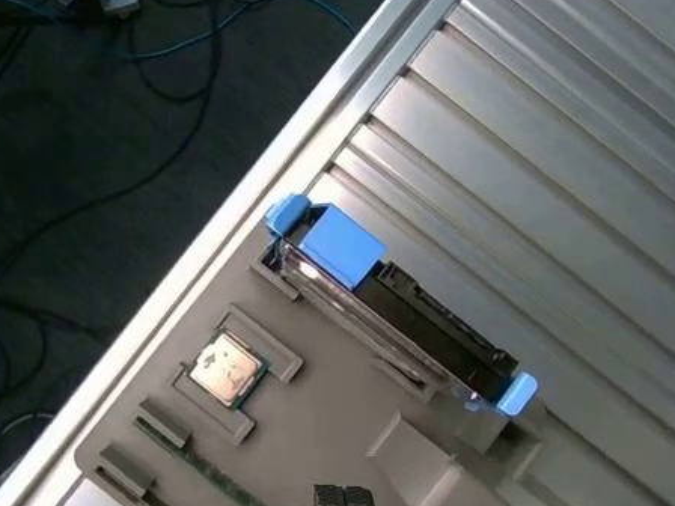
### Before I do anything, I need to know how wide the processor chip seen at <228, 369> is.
Looks like 1.4 in.

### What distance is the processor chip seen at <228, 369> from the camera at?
About 13.8 in from the camera.

